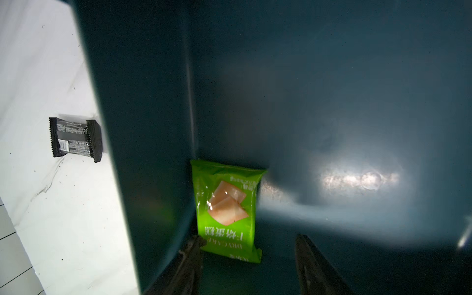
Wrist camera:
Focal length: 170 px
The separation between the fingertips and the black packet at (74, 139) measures 26 cm.
